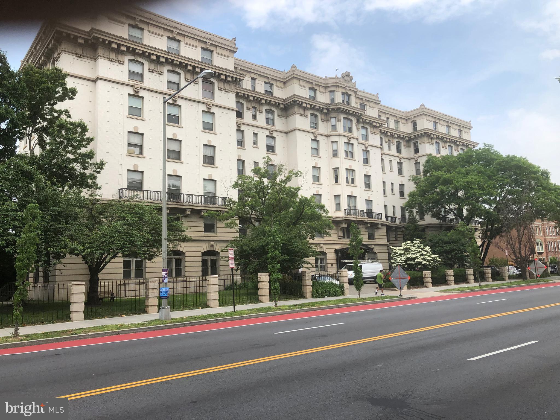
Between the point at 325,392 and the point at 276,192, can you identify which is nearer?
the point at 325,392

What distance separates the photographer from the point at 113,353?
443 inches

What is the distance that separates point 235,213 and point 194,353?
2159cm

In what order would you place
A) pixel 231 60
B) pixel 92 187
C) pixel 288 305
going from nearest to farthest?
pixel 288 305 → pixel 92 187 → pixel 231 60

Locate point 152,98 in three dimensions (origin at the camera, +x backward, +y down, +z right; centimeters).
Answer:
(-3522, -947, -1080)

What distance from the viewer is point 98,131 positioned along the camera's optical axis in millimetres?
31844

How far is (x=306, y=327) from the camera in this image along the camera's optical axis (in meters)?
15.2

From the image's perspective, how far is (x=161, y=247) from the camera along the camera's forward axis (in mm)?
24562

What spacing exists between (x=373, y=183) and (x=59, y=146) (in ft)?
122

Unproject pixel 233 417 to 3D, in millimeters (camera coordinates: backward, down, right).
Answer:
(-5887, 2937, -657)

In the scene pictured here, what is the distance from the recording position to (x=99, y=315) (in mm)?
19828

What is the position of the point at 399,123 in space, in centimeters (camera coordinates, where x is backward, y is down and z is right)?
(-6150, -1286, 1764)

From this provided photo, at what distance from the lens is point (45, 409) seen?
5691 mm

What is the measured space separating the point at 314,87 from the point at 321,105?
242 cm

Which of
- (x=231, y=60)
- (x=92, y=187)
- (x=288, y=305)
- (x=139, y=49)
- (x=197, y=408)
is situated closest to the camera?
(x=197, y=408)

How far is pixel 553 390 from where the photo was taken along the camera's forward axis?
22.8 feet

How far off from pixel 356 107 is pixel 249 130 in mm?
14427

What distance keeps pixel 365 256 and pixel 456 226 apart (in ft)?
50.3

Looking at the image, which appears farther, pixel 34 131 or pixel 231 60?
pixel 231 60

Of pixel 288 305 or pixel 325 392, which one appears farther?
pixel 288 305

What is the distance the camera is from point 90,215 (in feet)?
76.2

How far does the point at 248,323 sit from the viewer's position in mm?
17391

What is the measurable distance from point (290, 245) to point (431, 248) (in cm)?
2499
